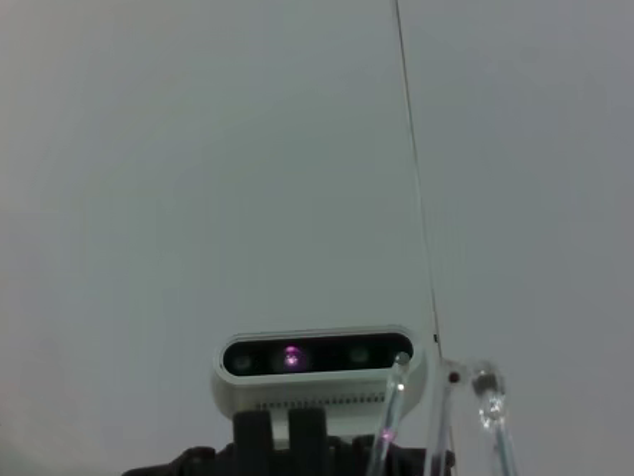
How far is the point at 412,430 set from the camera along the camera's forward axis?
0.677 m

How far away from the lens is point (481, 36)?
733 millimetres

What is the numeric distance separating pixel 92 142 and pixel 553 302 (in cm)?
40.6

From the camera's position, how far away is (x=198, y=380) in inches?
27.57

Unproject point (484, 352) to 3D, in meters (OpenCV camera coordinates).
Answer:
(0.134, 0.092, 0.695)

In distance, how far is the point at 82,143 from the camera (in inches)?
29.28

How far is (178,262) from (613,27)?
403mm

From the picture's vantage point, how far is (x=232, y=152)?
73.5 cm

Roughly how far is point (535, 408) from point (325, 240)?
21.4cm

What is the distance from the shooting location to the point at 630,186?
0.704 metres

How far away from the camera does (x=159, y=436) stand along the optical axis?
2.283ft

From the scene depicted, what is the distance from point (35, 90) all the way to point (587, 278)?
1.607 feet

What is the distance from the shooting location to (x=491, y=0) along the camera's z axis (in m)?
0.736

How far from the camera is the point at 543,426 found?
685 millimetres

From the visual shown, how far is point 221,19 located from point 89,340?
11.70 inches

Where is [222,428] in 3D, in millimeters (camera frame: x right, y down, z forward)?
(-76, 154, 693)

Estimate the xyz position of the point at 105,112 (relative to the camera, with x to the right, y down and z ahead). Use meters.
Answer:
(-0.182, -0.108, 0.748)

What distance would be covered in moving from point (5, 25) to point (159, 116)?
0.165 meters
